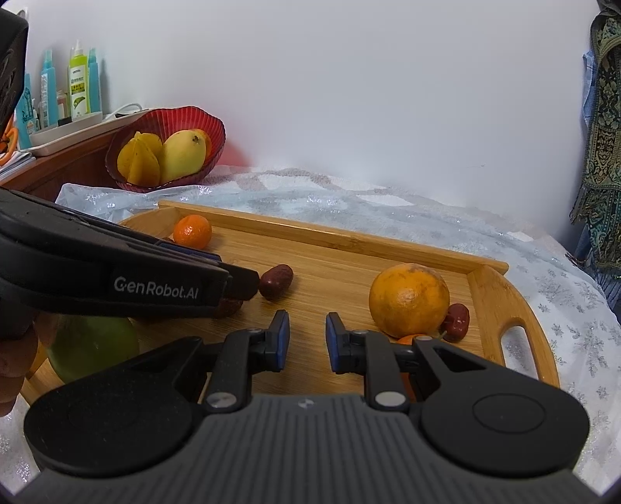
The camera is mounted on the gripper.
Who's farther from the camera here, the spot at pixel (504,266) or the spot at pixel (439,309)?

The spot at pixel (504,266).

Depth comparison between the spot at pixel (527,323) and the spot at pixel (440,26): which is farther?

The spot at pixel (440,26).

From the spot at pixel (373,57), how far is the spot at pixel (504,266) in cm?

39.8 centimetres.

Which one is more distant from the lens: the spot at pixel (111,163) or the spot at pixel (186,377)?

The spot at pixel (111,163).

